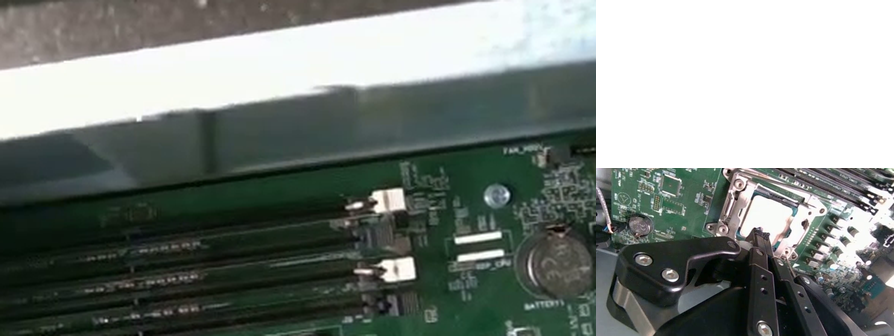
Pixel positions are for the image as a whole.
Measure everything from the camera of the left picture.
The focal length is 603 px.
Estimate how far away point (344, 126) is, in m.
0.139
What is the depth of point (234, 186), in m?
0.194
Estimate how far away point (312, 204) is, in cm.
19.2
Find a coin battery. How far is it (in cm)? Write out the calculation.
Location: (555, 262)
Endpoints: (555, 226), (555, 299)
Size in the image = 299 − 226 = 73 px
Real size ≈ 2.3 cm
Depth = focal length × real size / size in the image = 603 × 2.3 / 73 = 19.0 cm
